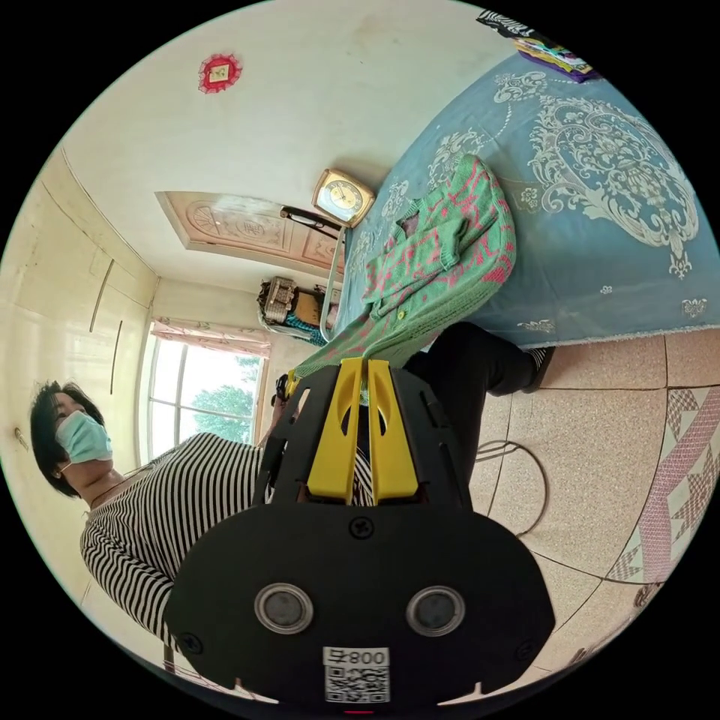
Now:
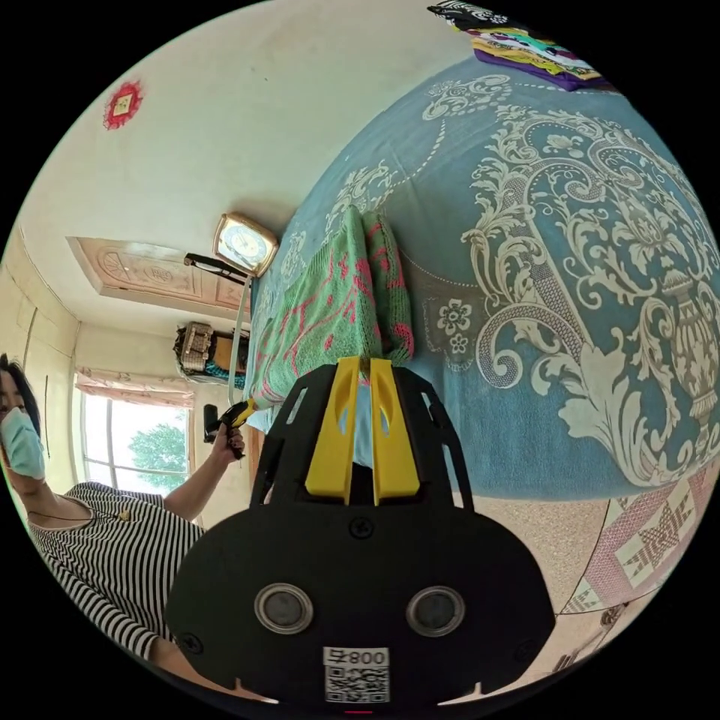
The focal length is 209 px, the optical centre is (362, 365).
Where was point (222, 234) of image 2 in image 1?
[322, 187]
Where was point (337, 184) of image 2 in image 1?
[434, 145]
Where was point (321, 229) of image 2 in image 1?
[425, 175]
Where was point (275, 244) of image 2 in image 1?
[372, 196]
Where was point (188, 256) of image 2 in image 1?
[284, 209]
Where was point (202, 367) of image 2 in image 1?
[283, 317]
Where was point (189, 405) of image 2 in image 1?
[265, 354]
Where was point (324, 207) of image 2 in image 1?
[424, 161]
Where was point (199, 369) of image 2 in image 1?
[280, 320]
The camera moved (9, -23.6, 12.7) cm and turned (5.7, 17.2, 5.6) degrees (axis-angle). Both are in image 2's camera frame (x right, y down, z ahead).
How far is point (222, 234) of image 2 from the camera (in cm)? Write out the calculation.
In image 1: (322, 187)
Lens distortion: too large to triangulate
Depth by eye ≈ 76.9 cm
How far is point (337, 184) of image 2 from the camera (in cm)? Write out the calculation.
In image 1: (434, 145)
Lens distortion: too large to triangulate
Depth by eye ≈ 45.6 cm
